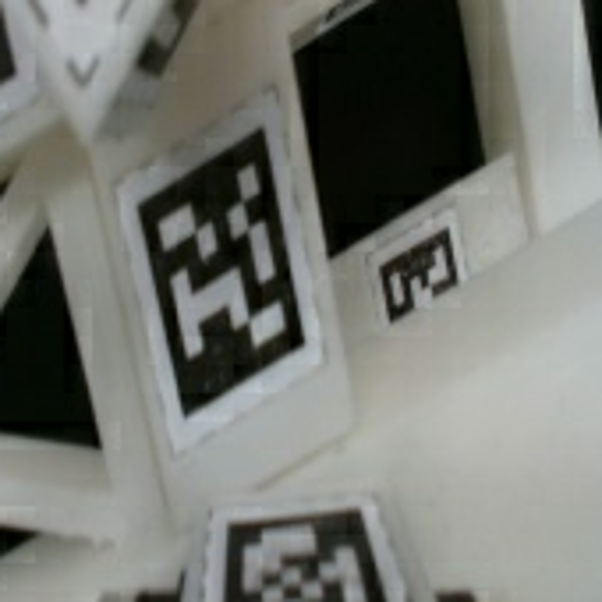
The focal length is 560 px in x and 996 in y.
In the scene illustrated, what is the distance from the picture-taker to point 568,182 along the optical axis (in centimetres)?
15.4

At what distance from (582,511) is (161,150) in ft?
0.244

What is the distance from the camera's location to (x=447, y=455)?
0.298 feet

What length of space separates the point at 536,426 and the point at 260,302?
0.151 ft

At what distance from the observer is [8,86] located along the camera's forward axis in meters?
0.079

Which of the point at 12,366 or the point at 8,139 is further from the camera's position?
the point at 12,366

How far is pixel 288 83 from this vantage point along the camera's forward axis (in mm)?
80

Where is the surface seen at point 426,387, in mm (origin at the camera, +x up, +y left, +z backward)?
(-8, -20, -92)

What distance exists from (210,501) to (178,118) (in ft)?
0.107

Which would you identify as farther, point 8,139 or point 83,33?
point 8,139

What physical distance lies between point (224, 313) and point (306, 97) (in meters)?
0.103

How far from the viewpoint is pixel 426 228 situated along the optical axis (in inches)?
5.65

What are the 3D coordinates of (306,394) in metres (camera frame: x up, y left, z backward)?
(-0.008, -0.001, -0.084)

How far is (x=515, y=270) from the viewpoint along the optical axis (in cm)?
10.8

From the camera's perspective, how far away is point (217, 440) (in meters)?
0.084

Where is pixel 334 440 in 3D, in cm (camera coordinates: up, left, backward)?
(-1.2, -0.5, -8.7)

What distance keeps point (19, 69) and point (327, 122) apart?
112 mm

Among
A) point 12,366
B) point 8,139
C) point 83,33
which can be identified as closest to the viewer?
point 83,33

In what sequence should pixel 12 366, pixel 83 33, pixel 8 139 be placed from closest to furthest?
pixel 83 33
pixel 8 139
pixel 12 366

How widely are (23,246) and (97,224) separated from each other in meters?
0.013

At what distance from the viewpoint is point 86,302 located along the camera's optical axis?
0.287 feet

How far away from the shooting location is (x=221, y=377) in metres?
0.083

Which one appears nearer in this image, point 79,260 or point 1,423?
point 79,260
